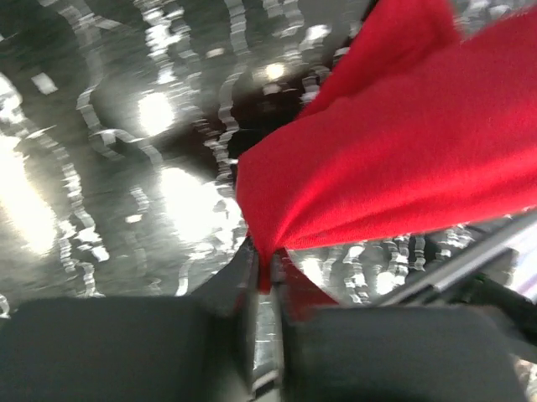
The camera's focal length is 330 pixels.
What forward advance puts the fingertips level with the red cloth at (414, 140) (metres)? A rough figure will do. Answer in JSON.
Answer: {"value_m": 0.04}
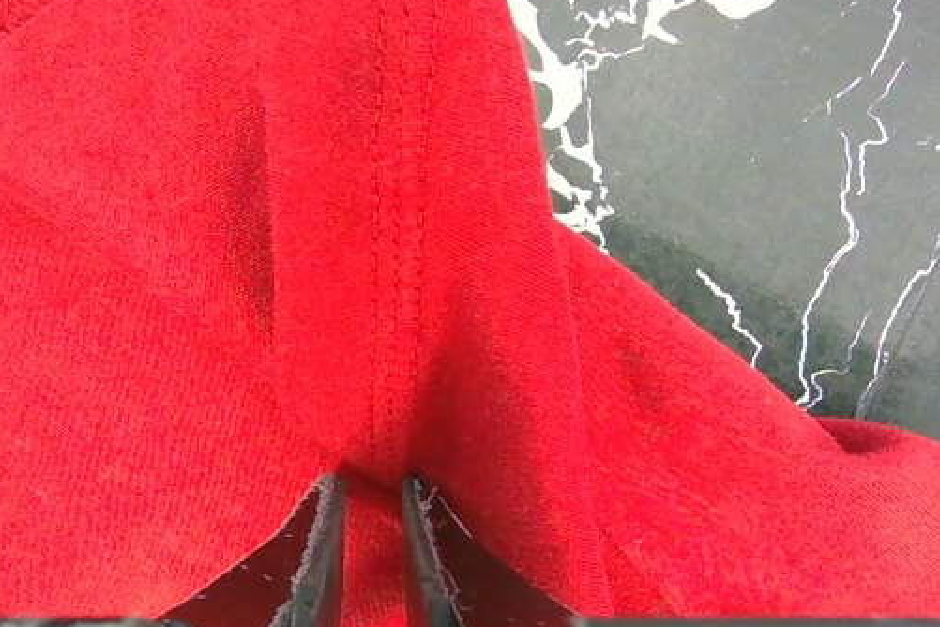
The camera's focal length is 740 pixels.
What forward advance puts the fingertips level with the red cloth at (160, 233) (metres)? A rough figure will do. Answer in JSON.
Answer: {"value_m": 0.04}
